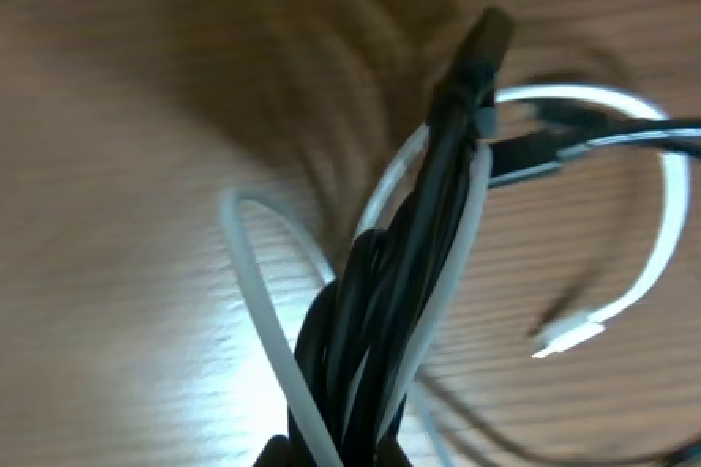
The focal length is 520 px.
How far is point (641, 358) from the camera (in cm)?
19.4
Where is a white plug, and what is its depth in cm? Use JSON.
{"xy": [575, 328], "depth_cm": 18.6}
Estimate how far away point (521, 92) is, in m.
0.154
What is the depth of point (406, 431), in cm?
19.3
